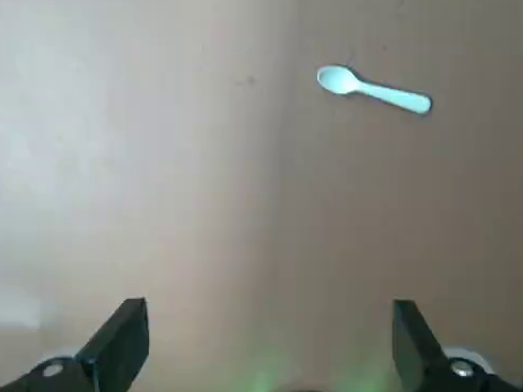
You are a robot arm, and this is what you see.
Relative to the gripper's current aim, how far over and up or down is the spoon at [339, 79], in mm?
right: 64 / up: 114
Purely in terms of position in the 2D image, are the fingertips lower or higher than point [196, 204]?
lower
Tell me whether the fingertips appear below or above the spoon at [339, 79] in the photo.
below
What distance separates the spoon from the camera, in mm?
554
